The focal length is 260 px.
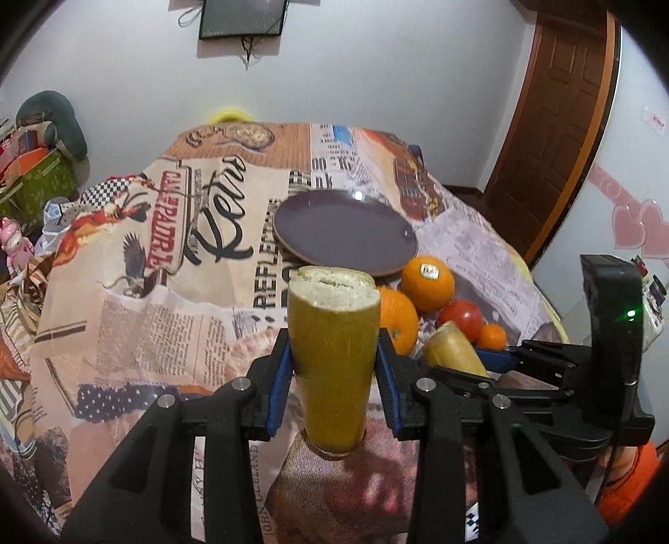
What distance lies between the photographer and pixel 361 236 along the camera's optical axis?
1.141ft

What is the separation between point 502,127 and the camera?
1628 millimetres

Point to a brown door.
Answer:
[556,125]

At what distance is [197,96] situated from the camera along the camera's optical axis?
0.94 m

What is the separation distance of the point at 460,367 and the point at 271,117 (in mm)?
1414

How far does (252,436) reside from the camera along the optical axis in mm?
64

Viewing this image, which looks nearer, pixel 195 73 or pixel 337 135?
pixel 337 135

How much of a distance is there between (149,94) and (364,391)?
148.9 cm

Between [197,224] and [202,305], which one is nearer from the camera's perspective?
[202,305]

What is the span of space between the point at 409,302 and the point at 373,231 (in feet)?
0.57

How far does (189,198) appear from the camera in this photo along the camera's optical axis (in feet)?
1.17

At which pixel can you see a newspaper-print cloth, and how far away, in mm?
(175, 293), 219 mm

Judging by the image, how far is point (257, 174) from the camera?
444 mm

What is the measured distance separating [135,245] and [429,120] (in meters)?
1.81

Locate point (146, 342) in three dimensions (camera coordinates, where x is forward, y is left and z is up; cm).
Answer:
(17.3, 16.3, -6.3)

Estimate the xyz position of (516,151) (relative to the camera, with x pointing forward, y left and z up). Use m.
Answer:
(1.581, -1.510, 0.984)

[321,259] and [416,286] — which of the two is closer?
[416,286]

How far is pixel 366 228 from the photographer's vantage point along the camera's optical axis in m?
0.36

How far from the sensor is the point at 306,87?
111.1 cm
